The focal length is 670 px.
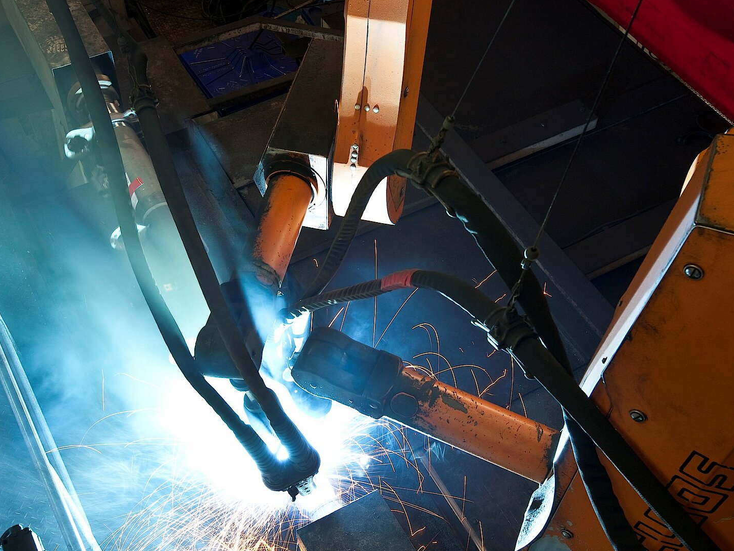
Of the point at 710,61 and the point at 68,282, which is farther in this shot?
the point at 710,61

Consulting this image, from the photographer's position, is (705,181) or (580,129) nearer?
(705,181)

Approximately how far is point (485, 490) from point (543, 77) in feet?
8.62

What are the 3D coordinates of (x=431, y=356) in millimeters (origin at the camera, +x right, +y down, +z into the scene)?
(275, 344, 2861)

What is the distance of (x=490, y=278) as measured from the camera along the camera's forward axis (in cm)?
313

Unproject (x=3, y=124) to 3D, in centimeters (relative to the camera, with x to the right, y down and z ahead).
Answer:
(-235, -98, 434)

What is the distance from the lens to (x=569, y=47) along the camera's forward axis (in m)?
4.26

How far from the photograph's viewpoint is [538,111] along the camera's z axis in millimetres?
3885

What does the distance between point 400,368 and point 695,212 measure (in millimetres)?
838

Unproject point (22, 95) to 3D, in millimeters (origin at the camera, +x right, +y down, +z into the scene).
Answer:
(-2251, -1177, 4396)

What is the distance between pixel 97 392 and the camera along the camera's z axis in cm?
290

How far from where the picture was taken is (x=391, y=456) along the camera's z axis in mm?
2633

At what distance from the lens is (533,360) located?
1.04m

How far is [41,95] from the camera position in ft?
13.9

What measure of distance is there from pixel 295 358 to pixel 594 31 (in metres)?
3.66

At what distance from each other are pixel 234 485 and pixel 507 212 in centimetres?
177

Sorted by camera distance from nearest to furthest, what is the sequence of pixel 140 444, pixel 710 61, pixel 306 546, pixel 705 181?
pixel 705 181
pixel 306 546
pixel 140 444
pixel 710 61

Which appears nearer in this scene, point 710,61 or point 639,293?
point 639,293

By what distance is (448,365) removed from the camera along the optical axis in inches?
112

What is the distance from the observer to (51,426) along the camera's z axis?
282 centimetres

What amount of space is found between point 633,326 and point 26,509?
105 inches

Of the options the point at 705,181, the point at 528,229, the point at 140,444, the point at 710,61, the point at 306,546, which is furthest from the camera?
the point at 710,61

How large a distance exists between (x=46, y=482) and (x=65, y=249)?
1220 mm
